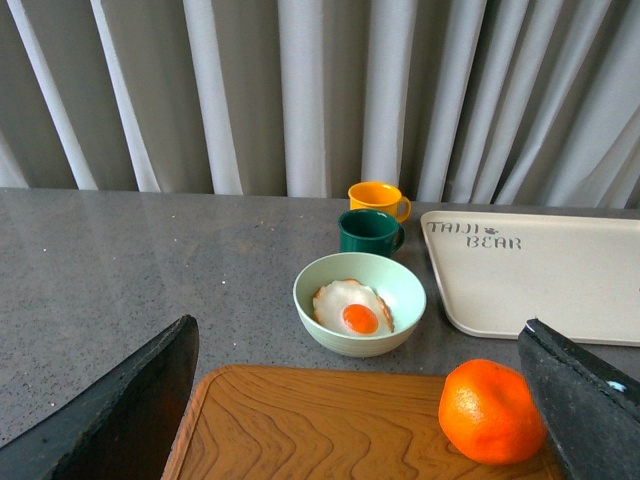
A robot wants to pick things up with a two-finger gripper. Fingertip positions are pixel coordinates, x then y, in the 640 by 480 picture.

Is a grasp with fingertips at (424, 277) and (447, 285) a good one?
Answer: Yes

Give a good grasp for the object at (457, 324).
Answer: [[426, 292], [449, 287]]

